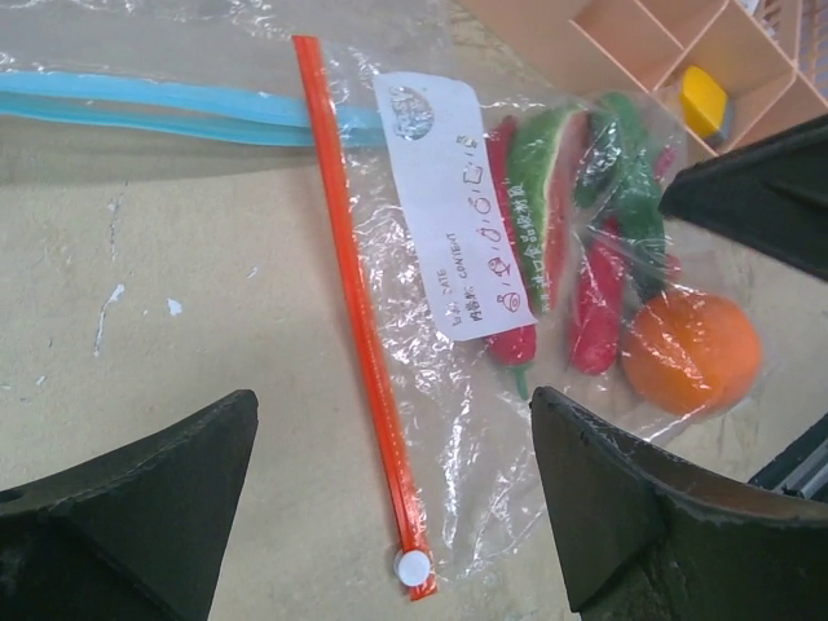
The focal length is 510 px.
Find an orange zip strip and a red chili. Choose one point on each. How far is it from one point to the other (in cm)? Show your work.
Orange zip strip: at (308, 51), depth ≈ 23.2 cm
Red chili: at (599, 287), depth ≈ 30.5 cm
Offset across the image ≈ 19.2 cm
Depth offset = 30.5 - 23.2 = 7.3 cm
Total distance = √(offset across the image² + depth offset²) = √(19.2² + 7.3²) = 20.5 cm
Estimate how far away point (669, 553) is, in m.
0.070
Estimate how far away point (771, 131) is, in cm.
39.8
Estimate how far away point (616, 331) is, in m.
0.304
